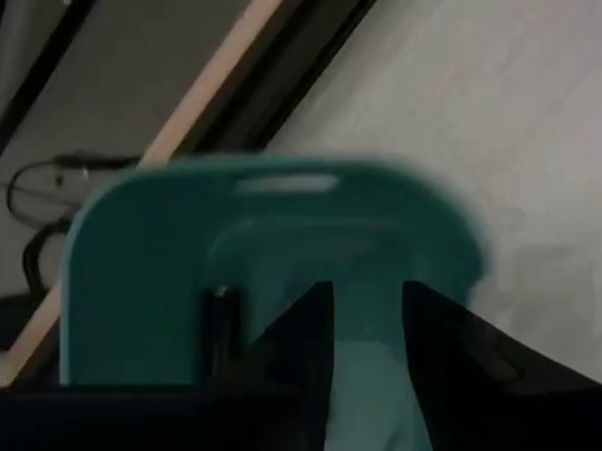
Query: What distance is the point at (x=492, y=341) from the camera at?
Result: 6.8 centimeters
Query: From this vantage point, how far off is the point at (x=131, y=269)?
Result: 11.9 centimeters
Query: Given the point at (x=413, y=262) and the point at (x=40, y=332), return the one farther from the camera.
Result: The point at (x=40, y=332)
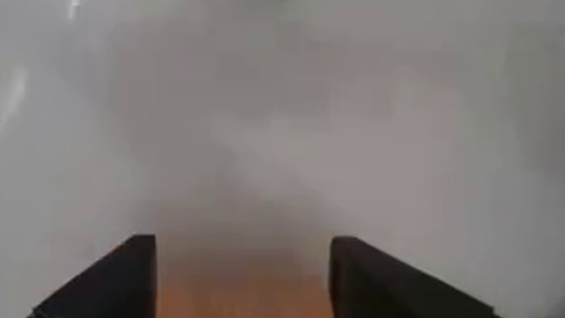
Query: What distance is the point at (x=393, y=270) from the camera at?
Result: 9.1 centimeters
Query: From this vantage point, how far off is the point at (x=159, y=94)?
Result: 21.2 centimeters
Query: Given the point at (x=335, y=152) and the point at (x=126, y=292), return the one farther from the camera.
Result: The point at (x=335, y=152)
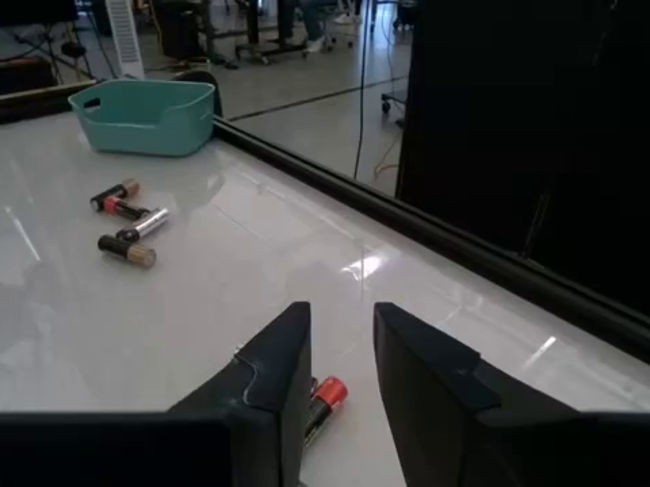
Query: What distance is the point at (x=327, y=26) from the camera at?
Result: 497.9 centimeters
Query: From this vantage point, how far off is the point at (x=2, y=299)?
Result: 28.7 centimeters
Query: Given the point at (x=88, y=313) and the point at (x=582, y=399), return the one farther from the camera.
Result: The point at (x=88, y=313)
